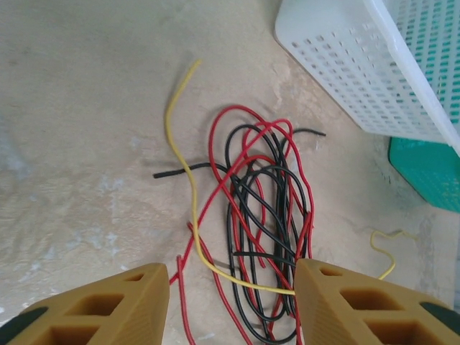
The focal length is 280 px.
Of the teal basket near x=428, y=165 and the white basket near x=360, y=47, the one the claw is nearest to is the white basket.
